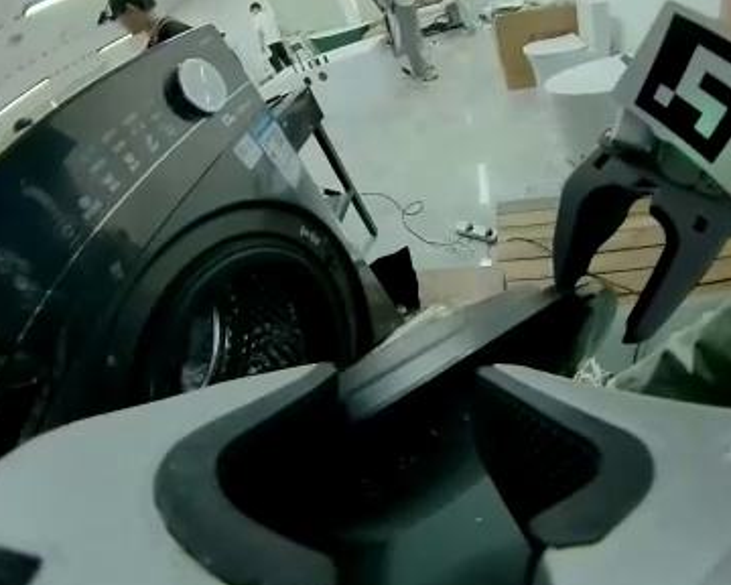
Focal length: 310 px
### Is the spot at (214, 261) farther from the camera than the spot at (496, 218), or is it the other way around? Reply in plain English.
The spot at (496, 218).

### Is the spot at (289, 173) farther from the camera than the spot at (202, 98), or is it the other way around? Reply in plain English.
The spot at (289, 173).

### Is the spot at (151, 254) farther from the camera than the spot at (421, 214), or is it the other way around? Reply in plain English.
The spot at (421, 214).

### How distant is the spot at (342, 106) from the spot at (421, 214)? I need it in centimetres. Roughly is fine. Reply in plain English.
Straight line: 205 cm.

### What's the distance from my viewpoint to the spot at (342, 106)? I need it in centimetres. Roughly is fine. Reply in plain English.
Its depth is about 287 cm.

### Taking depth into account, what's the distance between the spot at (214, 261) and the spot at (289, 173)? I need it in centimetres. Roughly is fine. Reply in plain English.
Around 17 cm, point to point.

